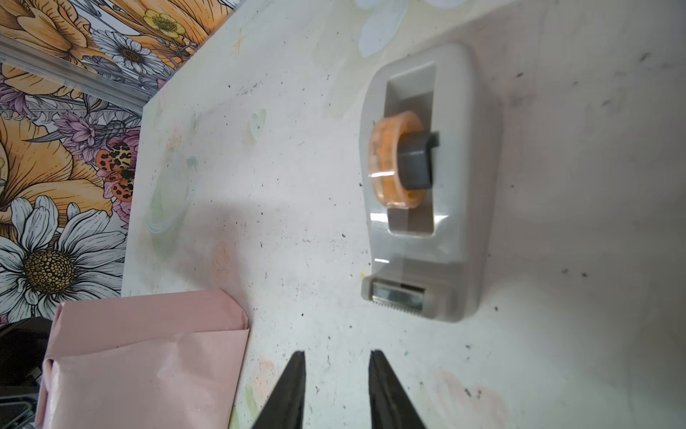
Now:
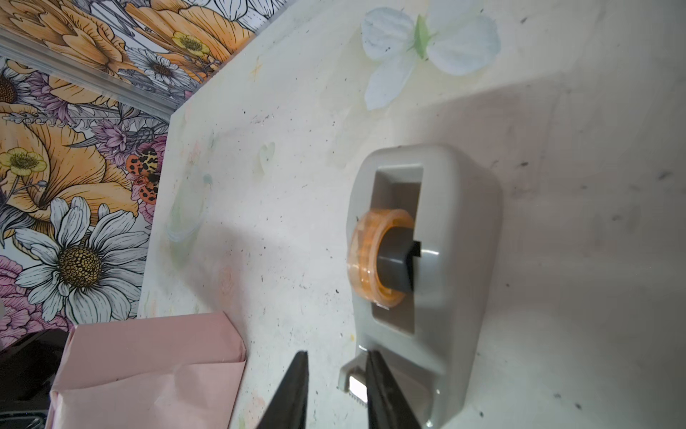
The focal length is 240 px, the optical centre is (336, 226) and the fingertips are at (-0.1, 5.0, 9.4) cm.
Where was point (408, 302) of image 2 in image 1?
[426, 202]
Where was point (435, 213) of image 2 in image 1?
[452, 101]
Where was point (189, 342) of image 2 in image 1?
[189, 313]
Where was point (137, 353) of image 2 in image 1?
[134, 324]
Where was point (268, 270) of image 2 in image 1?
[268, 235]
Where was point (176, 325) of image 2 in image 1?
[171, 300]
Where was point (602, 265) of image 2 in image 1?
[597, 146]
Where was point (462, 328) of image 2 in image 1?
[478, 220]
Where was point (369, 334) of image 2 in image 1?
[387, 251]
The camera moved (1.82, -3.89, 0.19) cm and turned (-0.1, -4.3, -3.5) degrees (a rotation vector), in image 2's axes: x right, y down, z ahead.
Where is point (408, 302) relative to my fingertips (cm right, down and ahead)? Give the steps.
Same point in image 1: (426, 202)
Lens distortion: small
Without the rotation = (426, 202) rotated by (0.1, 4.3, 3.5) degrees = (449, 207)
Parallax in y = 207 - 302 = -95 px
Pixels from centre = 207 - 226 = -19 px
Depth = (focal length * move down - pixels from centre * move ahead) / parallax = (240 * (-3.89) - (-19) * 0.19) / (-95) = (-933.6 - (-3.61)) / (-95) = -929.99 / (-95) = 9.8 cm
Right of the camera ≈ 2.9 cm
Down from the camera ≈ 2.9 cm
From the fingertips = (right, down, depth) - fingertips = (2.9, 2.9, 9.8) - (-0.1, 5.0, 9.4) = (3.0, -2.1, 0.4) cm
Between the fingers? maybe
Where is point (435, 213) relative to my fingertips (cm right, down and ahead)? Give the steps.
Same point in image 1: (452, 101)
Lens distortion: small
Without the rotation = (452, 101) rotated by (0.1, 4.3, 3.5) degrees = (483, 103)
Parallax in y = 103 - 213 = -110 px
Pixels from centre = 103 - 226 = -123 px
Depth = (focal length * move down - pixels from centre * move ahead) / parallax = (240 * (-3.89) - (-123) * 0.19) / (-110) = (-933.6 - (-23.37)) / (-110) = -910.23 / (-110) = 8.3 cm
Right of the camera = (x - centre x) * depth / focal length = (435 - 336) * 8.3 / 240 = 3.4 cm
Down from the camera = (y - centre y) * depth / focal length = (213 - 226) * 8.3 / 240 = -0.4 cm
From the fingertips = (right, down, depth) - fingertips = (3.4, -0.4, 8.3) - (-0.1, 5.0, 9.4) = (3.5, -5.4, -1.1) cm
Between the fingers? no
